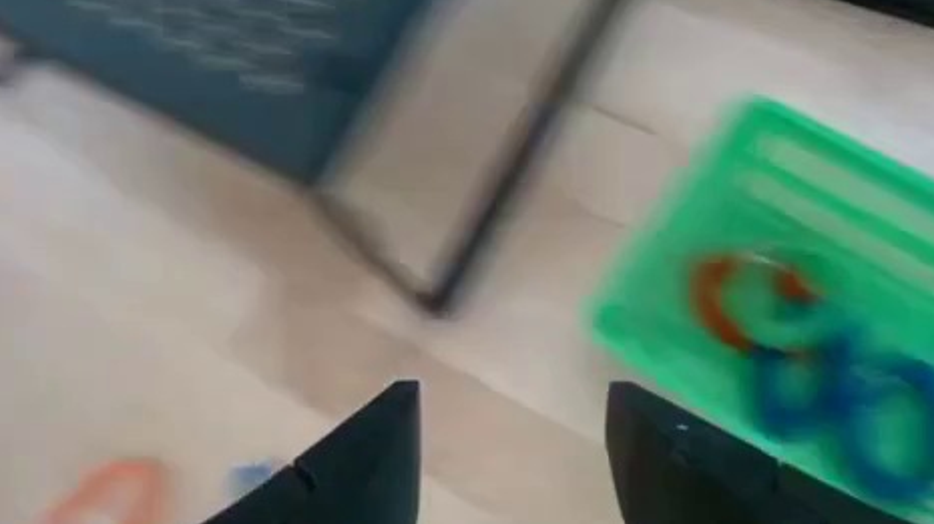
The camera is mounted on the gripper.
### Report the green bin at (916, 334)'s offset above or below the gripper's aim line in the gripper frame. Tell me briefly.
It's 5.0 cm down in the gripper's frame.

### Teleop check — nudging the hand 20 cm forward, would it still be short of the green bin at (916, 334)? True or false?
False

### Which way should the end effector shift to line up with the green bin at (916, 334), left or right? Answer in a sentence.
With respect to the fingers, the green bin at (916, 334) is located on the right.

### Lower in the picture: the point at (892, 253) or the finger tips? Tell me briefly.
The finger tips are lower in the picture.

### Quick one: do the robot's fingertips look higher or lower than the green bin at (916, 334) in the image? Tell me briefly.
The robot's fingertips are lower in the image.

